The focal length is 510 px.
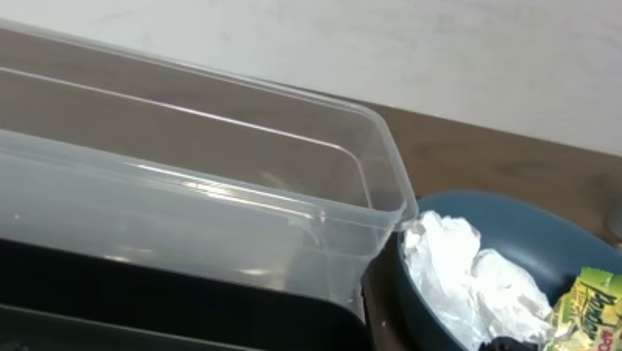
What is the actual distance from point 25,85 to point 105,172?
0.154 m

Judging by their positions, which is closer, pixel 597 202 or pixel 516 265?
pixel 516 265

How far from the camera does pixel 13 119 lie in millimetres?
347

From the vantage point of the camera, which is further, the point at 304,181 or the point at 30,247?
the point at 304,181

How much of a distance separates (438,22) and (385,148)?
33.8 centimetres

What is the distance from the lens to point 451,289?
13.66 inches

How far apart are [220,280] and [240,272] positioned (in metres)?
0.015

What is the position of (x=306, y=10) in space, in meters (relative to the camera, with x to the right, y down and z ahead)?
(-0.007, -0.184, 0.571)

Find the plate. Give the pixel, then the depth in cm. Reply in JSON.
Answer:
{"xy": [516, 231], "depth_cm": 42.2}

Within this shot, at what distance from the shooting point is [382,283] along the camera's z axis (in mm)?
364

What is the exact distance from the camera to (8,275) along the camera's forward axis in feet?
0.818

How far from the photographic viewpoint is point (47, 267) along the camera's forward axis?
0.251 meters

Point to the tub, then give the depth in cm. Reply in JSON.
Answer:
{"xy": [97, 155], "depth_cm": 23.2}

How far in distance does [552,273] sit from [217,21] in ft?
1.354

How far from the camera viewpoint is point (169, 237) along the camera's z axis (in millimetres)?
262

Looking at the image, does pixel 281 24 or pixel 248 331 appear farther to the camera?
pixel 281 24

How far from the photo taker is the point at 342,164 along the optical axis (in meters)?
0.370

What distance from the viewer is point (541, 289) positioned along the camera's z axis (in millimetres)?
402

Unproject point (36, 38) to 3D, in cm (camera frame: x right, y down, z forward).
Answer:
(-18.4, -9.2, 32.2)
